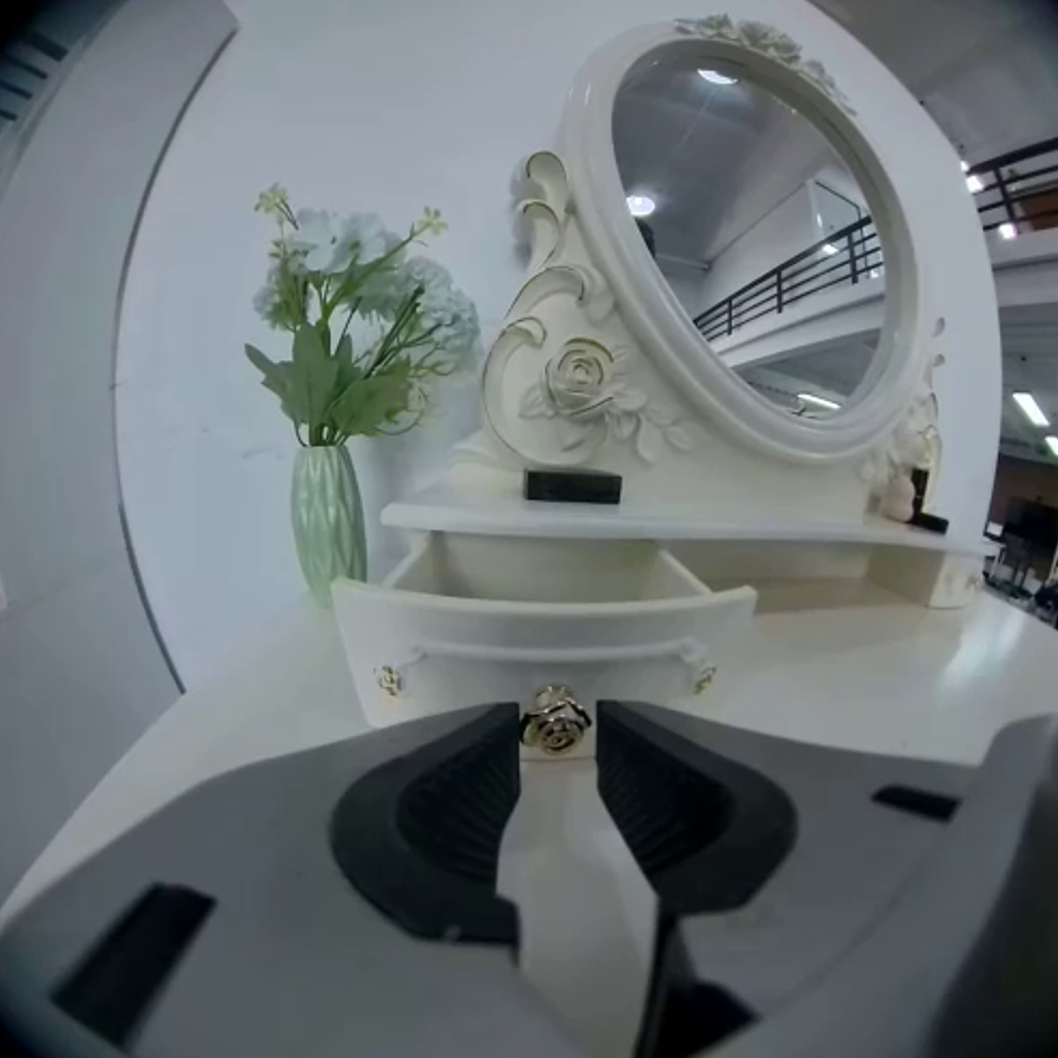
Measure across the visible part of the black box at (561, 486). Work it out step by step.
Actual size ~ 6.3 cm
Opposite edges: (524, 485), (620, 489)
Size in the image = sqrt((620 - 524)**2 + (489 - 485)**2) = 96 px
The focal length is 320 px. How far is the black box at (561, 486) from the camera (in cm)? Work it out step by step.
Distance = focal length * actual size / size in the image = 320 * 6.3 / 96 = 21.0 cm
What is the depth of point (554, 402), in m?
0.27
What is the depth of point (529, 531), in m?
0.17
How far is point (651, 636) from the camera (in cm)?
11.3
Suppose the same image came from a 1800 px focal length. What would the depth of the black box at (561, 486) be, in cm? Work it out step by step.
Distance = focal length * actual size / size in the image = 1800 * 6.3 / 96 = 118.1 cm
